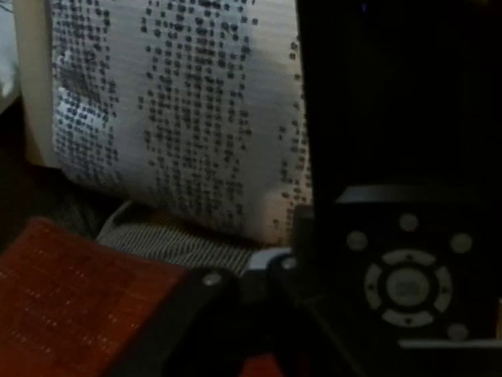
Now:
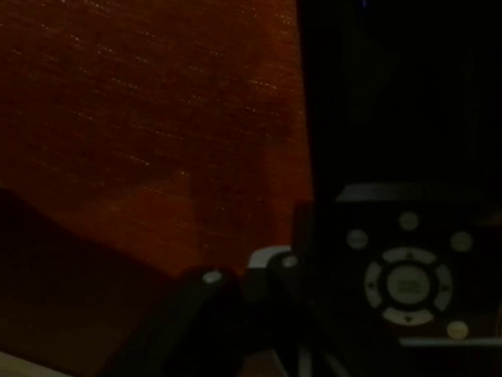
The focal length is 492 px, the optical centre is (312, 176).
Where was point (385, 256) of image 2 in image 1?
moved
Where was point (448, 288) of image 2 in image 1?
moved
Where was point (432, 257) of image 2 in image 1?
moved
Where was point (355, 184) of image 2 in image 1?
moved
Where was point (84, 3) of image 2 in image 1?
out of view
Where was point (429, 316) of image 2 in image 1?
moved
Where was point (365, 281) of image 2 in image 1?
moved
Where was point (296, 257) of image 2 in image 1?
on the gripper
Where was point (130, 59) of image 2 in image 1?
out of view
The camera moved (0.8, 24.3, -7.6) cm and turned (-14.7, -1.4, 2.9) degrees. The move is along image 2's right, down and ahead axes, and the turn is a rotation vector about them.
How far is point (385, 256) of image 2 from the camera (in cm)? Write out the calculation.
Match in image 1: it moved, so can't triangulate
Estimated depth ≈ 14.3 cm
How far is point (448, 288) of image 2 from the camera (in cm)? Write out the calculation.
Match in image 1: it moved, so can't triangulate
Estimated depth ≈ 14.4 cm
